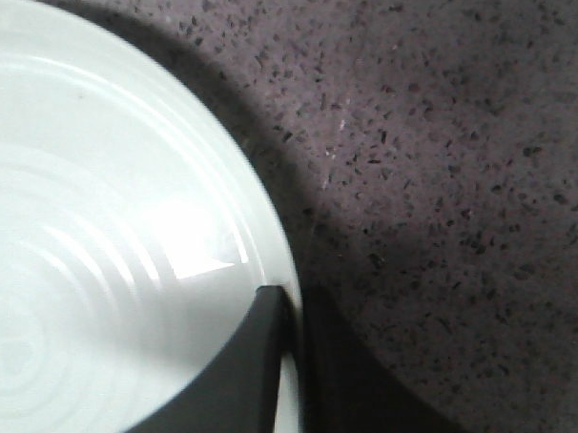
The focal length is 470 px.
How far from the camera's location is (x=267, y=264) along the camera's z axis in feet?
0.386

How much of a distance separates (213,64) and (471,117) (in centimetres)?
7.3

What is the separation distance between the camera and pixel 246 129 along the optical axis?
13.2 cm

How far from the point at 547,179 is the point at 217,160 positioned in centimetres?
8.8

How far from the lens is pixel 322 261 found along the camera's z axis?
13.5cm

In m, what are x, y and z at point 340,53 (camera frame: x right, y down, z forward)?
(0.014, -0.045, 0.128)

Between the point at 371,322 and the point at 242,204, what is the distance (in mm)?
52

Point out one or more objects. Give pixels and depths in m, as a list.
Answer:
- plate [105,227]: 0.133 m

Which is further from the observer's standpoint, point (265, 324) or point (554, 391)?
point (554, 391)

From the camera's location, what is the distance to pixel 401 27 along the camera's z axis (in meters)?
0.126

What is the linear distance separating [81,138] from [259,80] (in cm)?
5.2

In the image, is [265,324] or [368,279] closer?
[265,324]

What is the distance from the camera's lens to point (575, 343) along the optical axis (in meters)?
0.131

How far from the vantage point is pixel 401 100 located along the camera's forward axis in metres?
0.128

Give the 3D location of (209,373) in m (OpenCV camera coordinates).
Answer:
(-0.013, 0.026, 0.078)

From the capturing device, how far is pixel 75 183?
13.2 cm

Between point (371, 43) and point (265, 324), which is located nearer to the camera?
point (265, 324)

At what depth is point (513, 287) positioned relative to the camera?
0.131 metres
